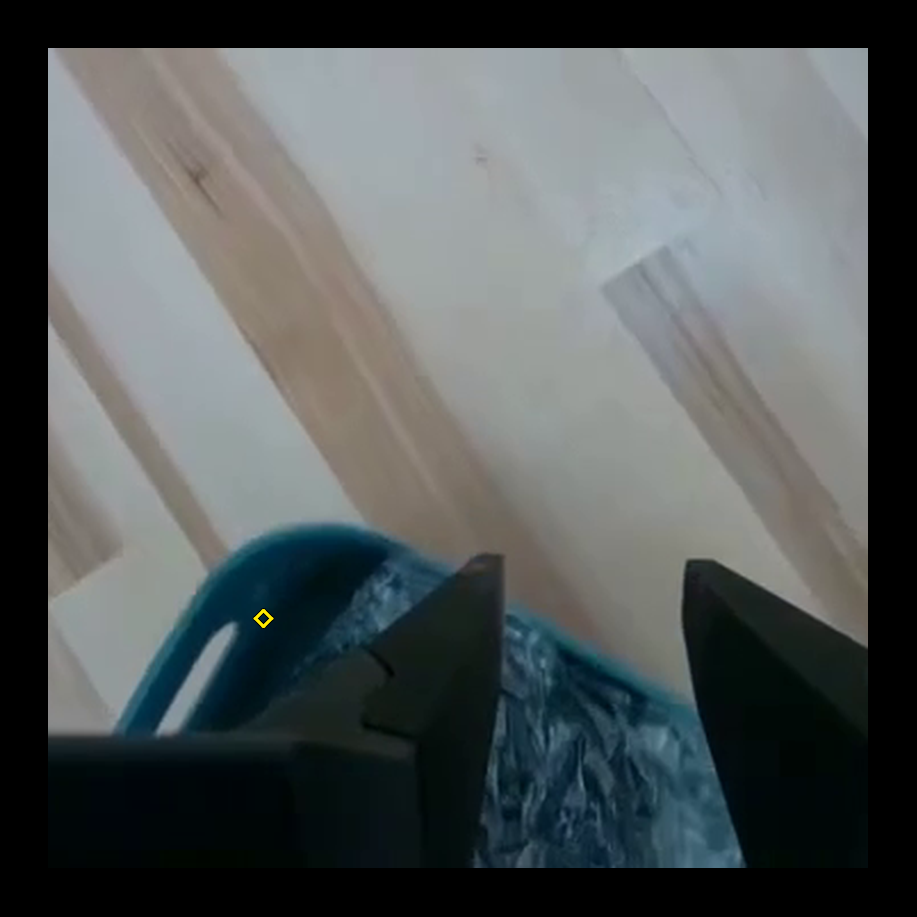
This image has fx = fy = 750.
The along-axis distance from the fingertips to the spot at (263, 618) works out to 55 millimeters.
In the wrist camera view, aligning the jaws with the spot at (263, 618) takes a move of 72 millimeters to the left and 40 millimeters down.
